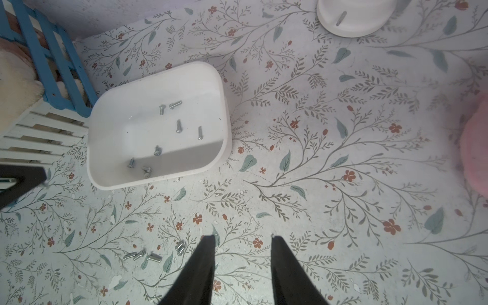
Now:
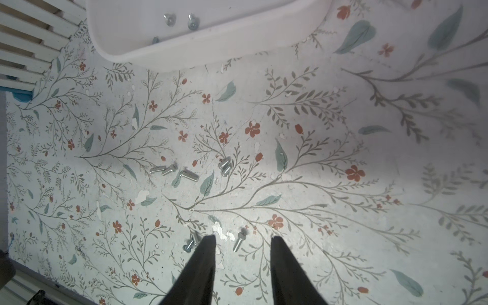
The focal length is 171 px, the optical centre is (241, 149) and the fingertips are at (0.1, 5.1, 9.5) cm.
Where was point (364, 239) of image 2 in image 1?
[268, 288]
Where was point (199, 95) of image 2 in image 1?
[162, 197]
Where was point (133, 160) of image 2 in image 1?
[109, 250]
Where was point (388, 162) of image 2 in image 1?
[273, 234]
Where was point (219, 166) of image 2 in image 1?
[176, 248]
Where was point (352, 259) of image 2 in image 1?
[264, 303]
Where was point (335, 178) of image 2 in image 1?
[247, 248]
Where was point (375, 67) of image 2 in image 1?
[258, 179]
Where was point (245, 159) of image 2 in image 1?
[194, 240]
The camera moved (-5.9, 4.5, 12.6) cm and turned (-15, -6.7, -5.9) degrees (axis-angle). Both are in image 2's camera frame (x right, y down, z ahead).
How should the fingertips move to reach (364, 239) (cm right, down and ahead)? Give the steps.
In image 1: (268, 288)
Lens distortion: small
Corrected for the turn = (268, 288) rotated by (15, 6.7, 5.9) degrees = (273, 230)
Disparity in x = 273 - 364 = -91 px
Pixels from centre = 273 - 241 = 32 px
Depth = (focal length * move right - pixels from centre * move ahead) / disparity = (171 * (-5.9) - 32 * 12.6) / (-91) = (-1008.9 - 403.2) / (-91) = -1412.1 / (-91) = 15.5 cm
Right of the camera ~ 11.1 cm
Down from the camera ~ 7.7 cm
From the fingertips = (right, down, depth) - fingertips = (11.1, 7.7, 15.5) - (0.1, 5.1, 9.5) = (11.0, 2.6, 6.0) cm
Would the fingertips close on that exact spot? no
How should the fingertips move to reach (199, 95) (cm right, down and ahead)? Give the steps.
In image 1: (162, 197)
Lens distortion: small, but non-square pixels can throw off triangulation
Depth ~ 21.4 cm
Right of the camera ~ -5.2 cm
Down from the camera ~ -6.2 cm
From the fingertips = (right, down, depth) - fingertips = (-5.2, -6.2, 21.4) - (0.1, 5.1, 9.5) = (-5.3, -11.3, 11.9) cm
Would the fingertips close on that exact spot? no
